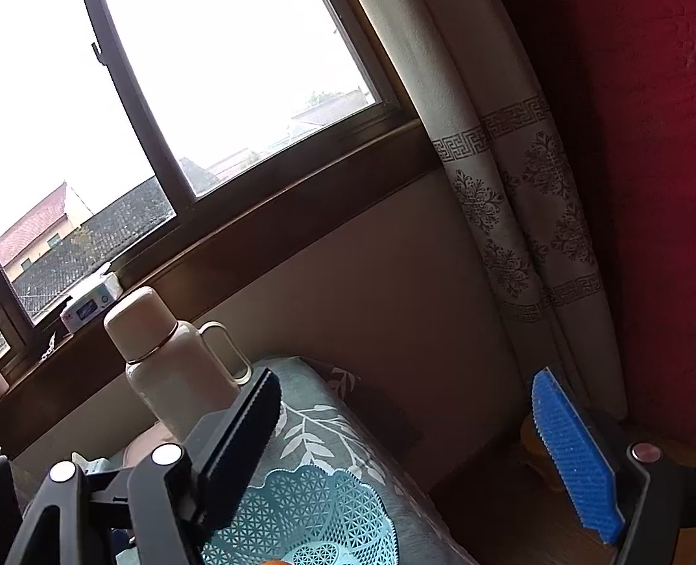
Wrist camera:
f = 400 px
Query: How much distance separates the camera from the spot at (344, 148), in inches?
Result: about 34.0 in
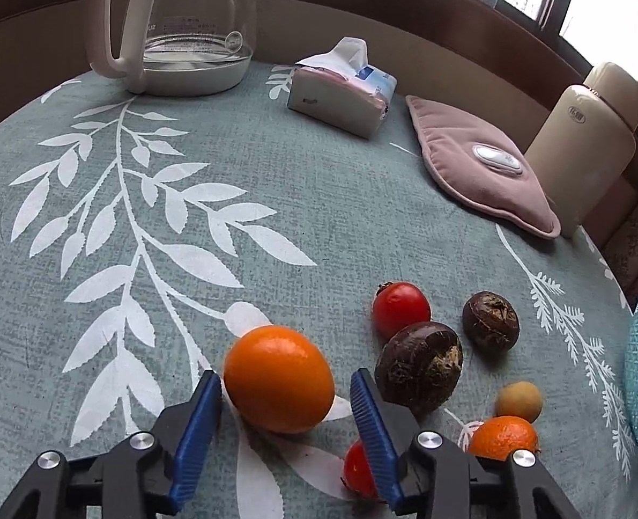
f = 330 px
Query: How much distance separates the camera from the spot at (420, 327), in inches?
Result: about 5.2 in
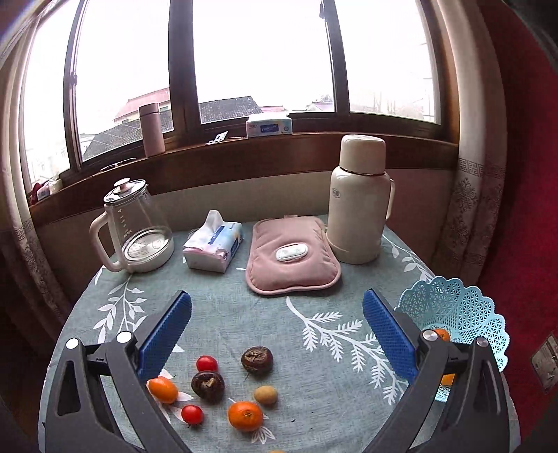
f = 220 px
Query: How much distance separates the camera from the spot at (234, 186), in inches?
Result: about 23.5 in
